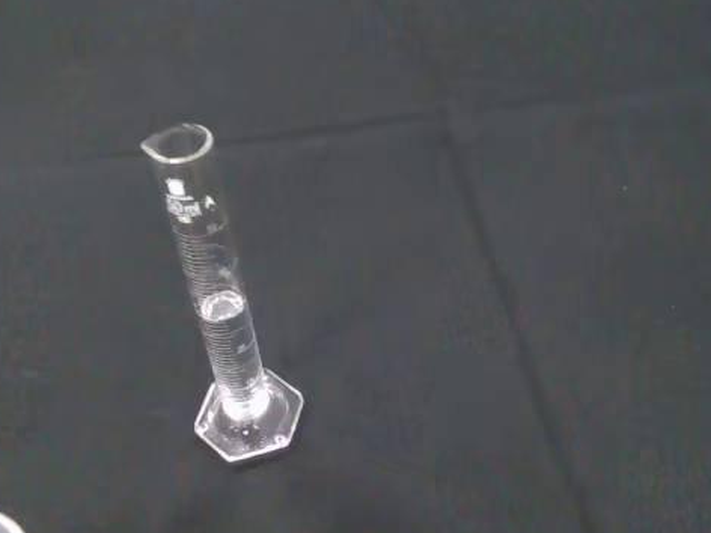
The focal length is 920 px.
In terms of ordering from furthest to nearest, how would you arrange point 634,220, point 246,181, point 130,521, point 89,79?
point 89,79, point 246,181, point 634,220, point 130,521

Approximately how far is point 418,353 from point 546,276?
0.336 ft

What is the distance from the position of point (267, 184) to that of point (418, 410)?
9.09 inches

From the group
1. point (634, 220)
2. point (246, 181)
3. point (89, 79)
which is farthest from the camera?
point (89, 79)

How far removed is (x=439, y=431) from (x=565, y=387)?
7.7 centimetres

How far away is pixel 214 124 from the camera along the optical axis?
0.733 meters

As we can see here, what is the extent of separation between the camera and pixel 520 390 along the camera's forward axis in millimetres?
526

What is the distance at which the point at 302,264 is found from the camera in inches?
24.07

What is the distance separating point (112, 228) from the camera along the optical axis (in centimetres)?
65.2

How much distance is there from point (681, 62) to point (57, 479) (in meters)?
0.562

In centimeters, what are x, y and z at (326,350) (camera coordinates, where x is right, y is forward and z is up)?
(-1.8, 55.8, -5.1)

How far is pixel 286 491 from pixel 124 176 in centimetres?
30.8

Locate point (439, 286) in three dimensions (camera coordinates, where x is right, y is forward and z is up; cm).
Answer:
(5.3, 58.8, -1.3)

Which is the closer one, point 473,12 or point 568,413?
point 568,413

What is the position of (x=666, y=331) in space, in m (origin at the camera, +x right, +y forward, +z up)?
(0.183, 0.549, -0.038)

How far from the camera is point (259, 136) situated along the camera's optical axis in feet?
2.351

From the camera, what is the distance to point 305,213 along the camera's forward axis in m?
0.648

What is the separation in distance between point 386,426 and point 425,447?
25 mm

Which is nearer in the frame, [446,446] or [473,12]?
[446,446]

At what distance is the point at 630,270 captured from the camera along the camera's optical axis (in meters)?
0.587

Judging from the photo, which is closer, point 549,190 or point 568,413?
point 568,413

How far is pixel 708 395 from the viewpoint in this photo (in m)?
0.515

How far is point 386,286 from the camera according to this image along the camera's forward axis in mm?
592
